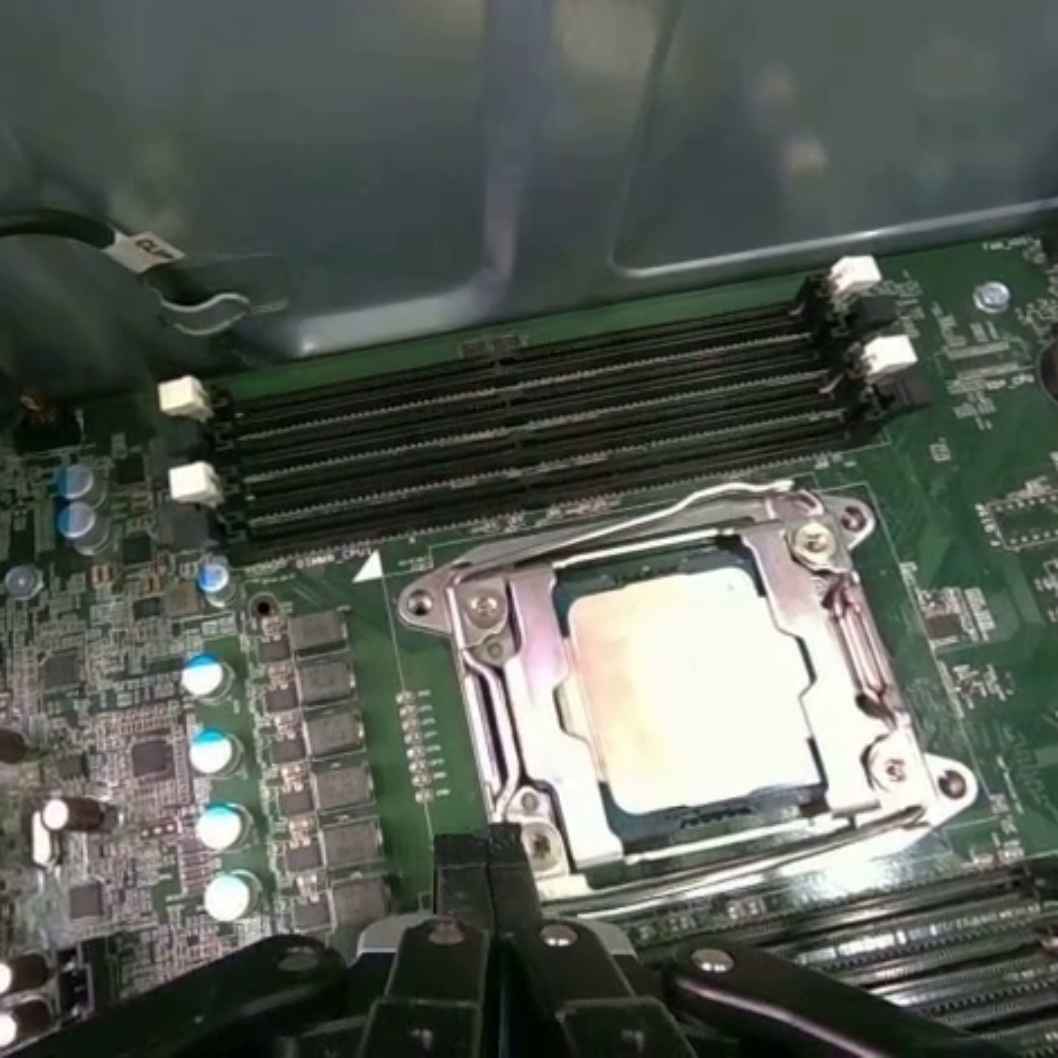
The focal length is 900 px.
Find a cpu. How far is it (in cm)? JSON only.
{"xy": [695, 692], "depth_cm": 17.1}
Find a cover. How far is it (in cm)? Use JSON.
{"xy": [677, 560], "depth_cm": 18.7}
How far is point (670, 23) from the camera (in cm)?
14.2
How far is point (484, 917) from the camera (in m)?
0.122
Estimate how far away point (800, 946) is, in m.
0.160
